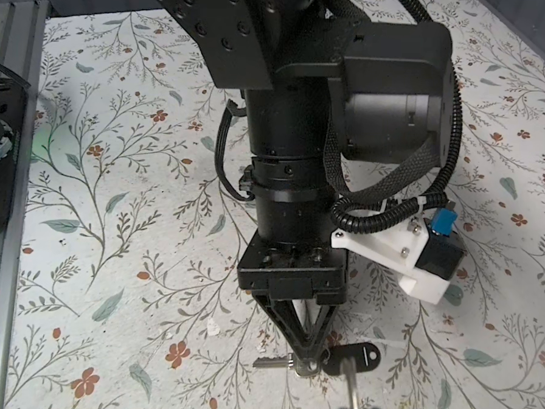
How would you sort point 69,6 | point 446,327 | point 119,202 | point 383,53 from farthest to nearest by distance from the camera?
point 69,6, point 119,202, point 446,327, point 383,53

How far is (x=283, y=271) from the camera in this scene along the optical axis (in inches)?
9.86

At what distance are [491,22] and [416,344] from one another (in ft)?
1.92

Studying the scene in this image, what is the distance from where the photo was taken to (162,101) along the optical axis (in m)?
0.54

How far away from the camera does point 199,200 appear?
0.44 meters

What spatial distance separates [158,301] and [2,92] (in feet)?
1.11

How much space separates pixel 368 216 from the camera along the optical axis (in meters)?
0.25

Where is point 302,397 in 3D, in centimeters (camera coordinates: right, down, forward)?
(2.5, 13.7, 31.5)

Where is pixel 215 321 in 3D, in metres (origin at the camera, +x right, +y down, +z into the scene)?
(-0.043, 0.090, 0.359)

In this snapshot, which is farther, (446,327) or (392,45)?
(446,327)

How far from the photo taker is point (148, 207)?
44.0cm

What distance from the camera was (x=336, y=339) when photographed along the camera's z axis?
0.34 metres

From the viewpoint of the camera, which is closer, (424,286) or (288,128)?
(288,128)

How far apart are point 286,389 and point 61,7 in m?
0.66

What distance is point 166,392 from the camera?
1.078 feet

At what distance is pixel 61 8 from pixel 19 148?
0.32 metres

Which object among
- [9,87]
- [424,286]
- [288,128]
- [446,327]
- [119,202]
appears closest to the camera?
[288,128]

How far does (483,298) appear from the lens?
0.35 meters

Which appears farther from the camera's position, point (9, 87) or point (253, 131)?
point (9, 87)

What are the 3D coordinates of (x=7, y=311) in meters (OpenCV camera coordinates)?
(-0.203, 0.080, 0.383)

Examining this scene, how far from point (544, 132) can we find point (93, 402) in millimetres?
548

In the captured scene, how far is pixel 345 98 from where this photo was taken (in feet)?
0.70

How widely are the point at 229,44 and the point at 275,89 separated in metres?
0.04
